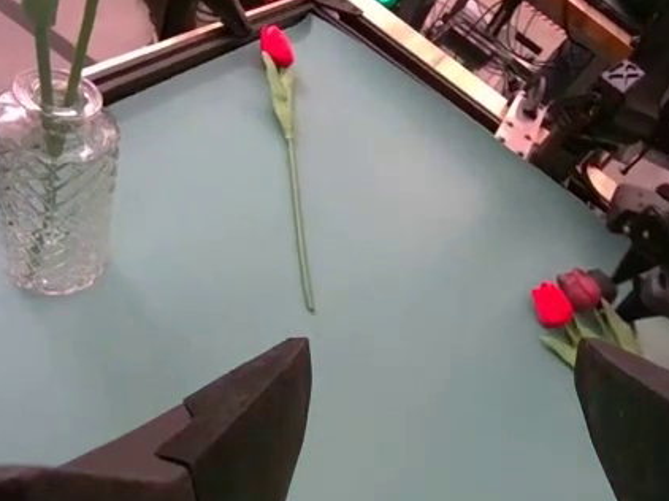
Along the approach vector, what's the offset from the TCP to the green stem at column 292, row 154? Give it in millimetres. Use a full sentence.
Projected onto the approach axis, the distance from the fingertips to the green stem at column 292, row 154 comes to 396mm.
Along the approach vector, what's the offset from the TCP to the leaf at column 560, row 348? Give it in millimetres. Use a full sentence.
Projected onto the approach axis, the distance from the fingertips to the leaf at column 560, row 348 comes to 344mm.
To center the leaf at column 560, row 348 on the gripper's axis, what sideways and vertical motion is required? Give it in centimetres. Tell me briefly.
It's 14cm right and 18cm down in the gripper's frame.
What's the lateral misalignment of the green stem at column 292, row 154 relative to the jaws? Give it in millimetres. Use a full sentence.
The horizontal offset in the image from the tool tip to the green stem at column 292, row 154 is 115mm left.
